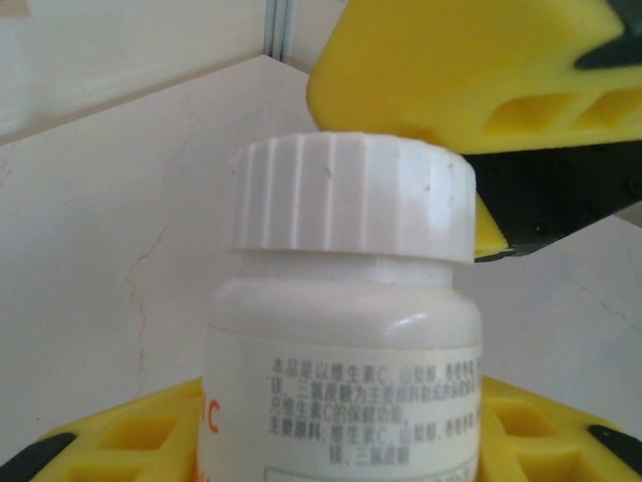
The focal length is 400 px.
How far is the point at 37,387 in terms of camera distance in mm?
260

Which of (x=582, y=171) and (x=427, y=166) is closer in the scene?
(x=427, y=166)

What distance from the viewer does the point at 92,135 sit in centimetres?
46.2

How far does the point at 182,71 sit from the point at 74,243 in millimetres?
372

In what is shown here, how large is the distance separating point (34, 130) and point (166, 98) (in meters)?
0.16

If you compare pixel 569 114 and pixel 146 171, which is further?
pixel 146 171

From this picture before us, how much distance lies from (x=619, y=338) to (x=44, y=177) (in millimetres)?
593

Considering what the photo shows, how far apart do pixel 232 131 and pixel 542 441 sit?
0.52 metres

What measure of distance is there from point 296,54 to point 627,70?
0.77m

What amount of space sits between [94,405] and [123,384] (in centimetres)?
2.1

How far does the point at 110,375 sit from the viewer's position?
10.76 inches

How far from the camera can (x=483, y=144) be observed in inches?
2.40

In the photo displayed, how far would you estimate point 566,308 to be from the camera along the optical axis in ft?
1.29

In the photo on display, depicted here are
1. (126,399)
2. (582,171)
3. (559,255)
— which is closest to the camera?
(582,171)

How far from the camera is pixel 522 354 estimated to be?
344 millimetres

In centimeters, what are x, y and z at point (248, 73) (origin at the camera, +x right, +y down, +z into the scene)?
(-12.1, -27.5, 64.9)

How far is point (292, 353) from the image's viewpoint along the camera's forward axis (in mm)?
47

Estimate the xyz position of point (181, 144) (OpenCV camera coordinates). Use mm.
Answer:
(-171, -117, 479)

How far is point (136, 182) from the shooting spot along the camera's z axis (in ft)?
1.37

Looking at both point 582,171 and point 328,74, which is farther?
point 582,171

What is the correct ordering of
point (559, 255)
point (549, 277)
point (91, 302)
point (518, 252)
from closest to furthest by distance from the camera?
point (518, 252) < point (91, 302) < point (549, 277) < point (559, 255)

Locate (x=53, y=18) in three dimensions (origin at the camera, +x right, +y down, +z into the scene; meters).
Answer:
(-0.295, -0.244, 0.430)

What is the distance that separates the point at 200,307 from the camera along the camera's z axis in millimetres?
323
